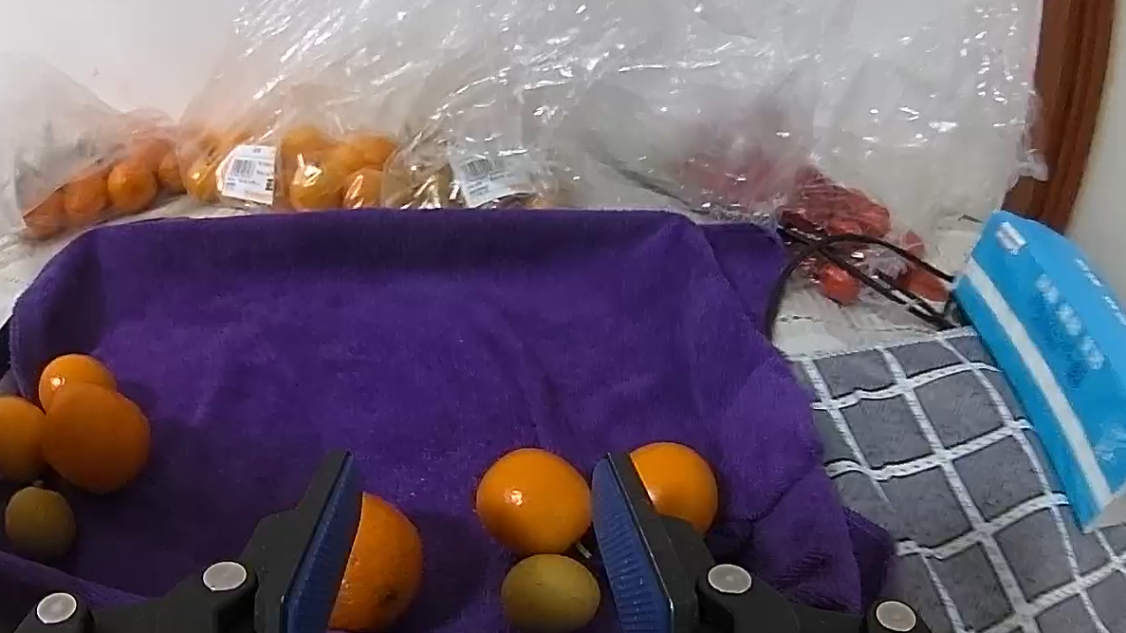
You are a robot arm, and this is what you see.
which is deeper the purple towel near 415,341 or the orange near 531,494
The farther one is the purple towel.
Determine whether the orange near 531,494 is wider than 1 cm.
yes
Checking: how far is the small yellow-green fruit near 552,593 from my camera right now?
I'd say 13.5 cm.
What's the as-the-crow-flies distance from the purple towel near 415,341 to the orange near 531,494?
It comes to 10.8 cm.
